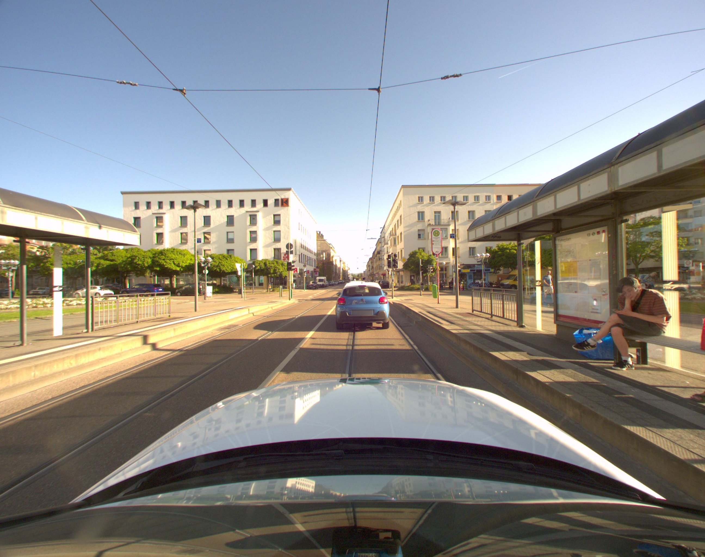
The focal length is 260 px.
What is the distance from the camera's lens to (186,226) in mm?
47006

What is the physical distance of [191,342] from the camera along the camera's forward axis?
6.76 m

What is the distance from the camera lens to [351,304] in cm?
787

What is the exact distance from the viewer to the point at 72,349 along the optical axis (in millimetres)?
4914

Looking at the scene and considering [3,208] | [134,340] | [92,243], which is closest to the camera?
[3,208]

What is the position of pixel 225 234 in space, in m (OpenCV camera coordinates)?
(-23.54, -7.40, 47.05)

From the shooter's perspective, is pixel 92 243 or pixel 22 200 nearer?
pixel 22 200

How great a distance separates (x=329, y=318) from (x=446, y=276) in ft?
133

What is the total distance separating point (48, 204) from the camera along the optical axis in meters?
5.10

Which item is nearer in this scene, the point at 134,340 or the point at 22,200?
the point at 22,200

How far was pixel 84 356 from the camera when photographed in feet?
15.6

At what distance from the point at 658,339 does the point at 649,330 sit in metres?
0.23

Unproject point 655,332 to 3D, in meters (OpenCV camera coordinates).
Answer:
(4.04, 0.75, 3.58)

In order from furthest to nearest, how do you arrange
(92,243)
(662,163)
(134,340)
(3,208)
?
(92,243) → (134,340) → (3,208) → (662,163)

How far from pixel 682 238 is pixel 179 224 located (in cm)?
9371

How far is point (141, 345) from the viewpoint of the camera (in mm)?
5958

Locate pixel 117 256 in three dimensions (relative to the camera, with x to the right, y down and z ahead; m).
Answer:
(-33.06, -2.85, 36.35)

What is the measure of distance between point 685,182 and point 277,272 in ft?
133

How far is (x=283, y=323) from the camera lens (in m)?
9.51

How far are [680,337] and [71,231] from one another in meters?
9.96

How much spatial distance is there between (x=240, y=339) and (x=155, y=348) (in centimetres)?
183

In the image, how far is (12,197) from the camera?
4.45 m

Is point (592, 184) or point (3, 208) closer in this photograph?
point (592, 184)
